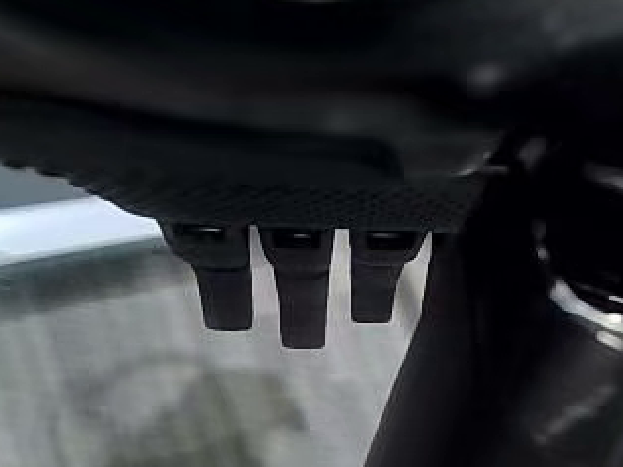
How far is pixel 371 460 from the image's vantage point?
0.228 feet

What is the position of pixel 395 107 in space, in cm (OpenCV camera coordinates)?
(0.8, -1.1, 5.6)

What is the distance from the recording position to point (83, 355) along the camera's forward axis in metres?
0.619

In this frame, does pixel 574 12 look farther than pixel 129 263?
No

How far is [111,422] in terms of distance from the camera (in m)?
0.600

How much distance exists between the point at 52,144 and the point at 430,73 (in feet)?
0.126

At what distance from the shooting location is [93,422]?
595mm

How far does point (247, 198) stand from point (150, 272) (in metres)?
0.624

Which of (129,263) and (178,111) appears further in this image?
(129,263)

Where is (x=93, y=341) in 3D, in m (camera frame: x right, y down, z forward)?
(-0.226, 0.115, 0.627)

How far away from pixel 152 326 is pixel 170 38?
631 millimetres

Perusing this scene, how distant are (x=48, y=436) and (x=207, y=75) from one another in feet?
2.023

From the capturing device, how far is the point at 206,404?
63.3cm

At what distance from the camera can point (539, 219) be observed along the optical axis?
0.187 feet

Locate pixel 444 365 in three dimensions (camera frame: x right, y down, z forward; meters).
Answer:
(0.014, 0.014, 0.059)

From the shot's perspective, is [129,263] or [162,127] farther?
[129,263]

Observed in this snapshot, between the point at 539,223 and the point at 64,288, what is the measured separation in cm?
65.0

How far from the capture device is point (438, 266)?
6.6 centimetres

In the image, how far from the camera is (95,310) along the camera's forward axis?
0.641 m

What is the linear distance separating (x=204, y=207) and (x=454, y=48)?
40 mm

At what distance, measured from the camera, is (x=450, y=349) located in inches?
2.34
